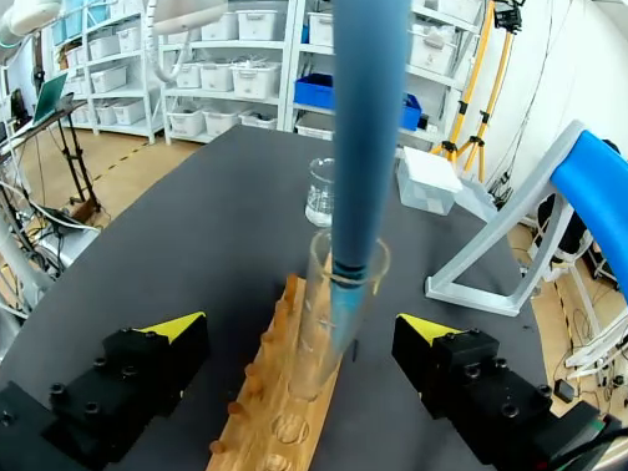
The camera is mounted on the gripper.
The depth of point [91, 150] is 198 cm.
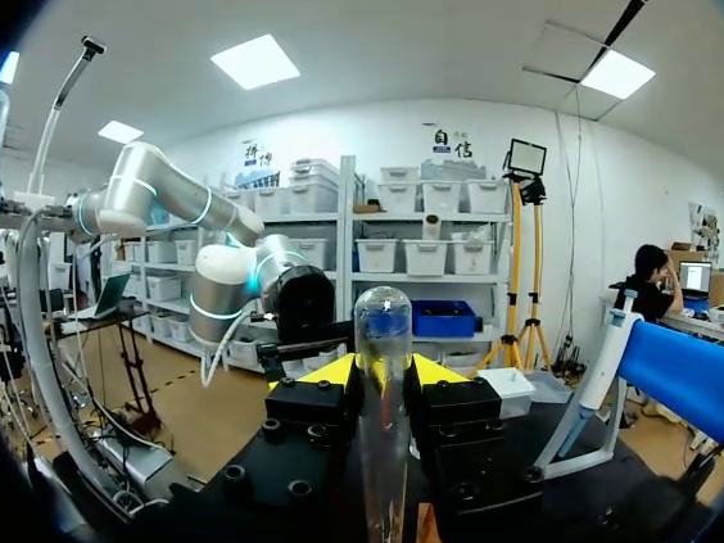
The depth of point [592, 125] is 178 cm.
